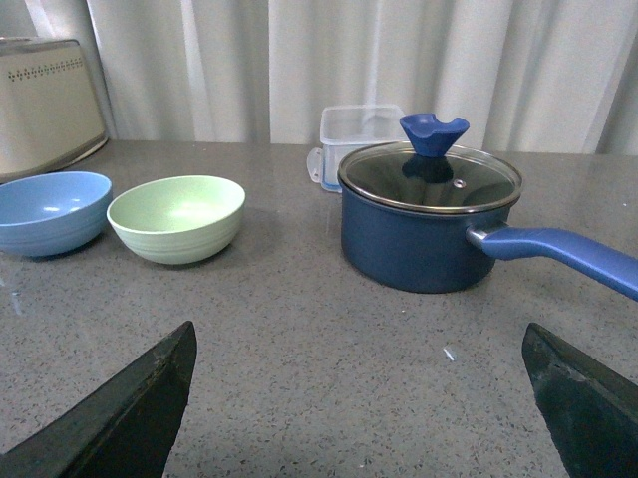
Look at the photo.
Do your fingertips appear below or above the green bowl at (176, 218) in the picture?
below

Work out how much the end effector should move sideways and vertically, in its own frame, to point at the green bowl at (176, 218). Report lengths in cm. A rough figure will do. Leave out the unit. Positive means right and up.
(-18, -14)

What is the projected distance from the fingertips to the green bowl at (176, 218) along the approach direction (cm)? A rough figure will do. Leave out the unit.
34

